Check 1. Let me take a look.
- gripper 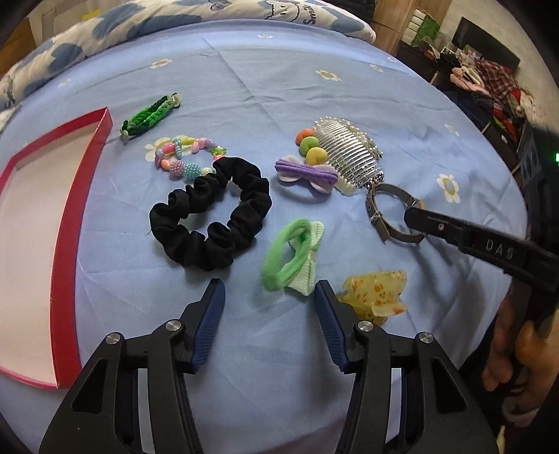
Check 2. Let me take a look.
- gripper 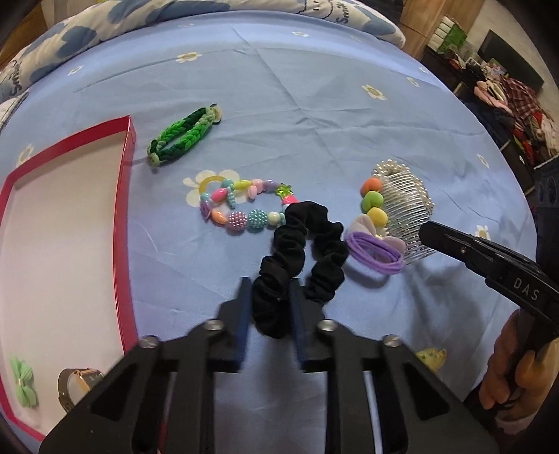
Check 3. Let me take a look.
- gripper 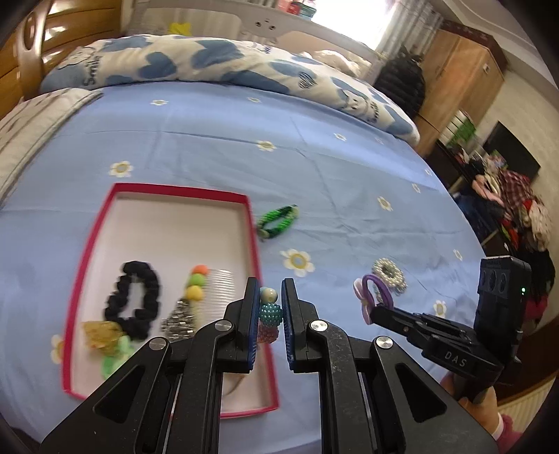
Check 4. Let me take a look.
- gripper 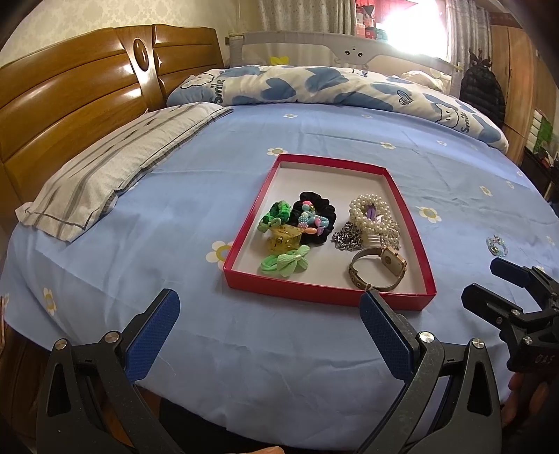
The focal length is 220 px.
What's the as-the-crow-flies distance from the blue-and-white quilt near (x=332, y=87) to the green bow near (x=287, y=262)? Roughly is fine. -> 90 centimeters
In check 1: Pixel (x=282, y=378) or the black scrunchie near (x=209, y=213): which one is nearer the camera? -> Pixel (x=282, y=378)
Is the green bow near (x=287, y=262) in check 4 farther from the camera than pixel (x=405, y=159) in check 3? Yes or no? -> No
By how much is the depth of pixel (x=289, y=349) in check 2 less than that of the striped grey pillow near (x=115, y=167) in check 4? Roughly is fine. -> 25 centimeters
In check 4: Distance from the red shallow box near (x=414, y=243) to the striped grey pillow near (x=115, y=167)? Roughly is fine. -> 55 centimeters
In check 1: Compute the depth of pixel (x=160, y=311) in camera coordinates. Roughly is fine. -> 11 centimeters
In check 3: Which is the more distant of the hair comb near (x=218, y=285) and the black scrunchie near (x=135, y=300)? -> The hair comb
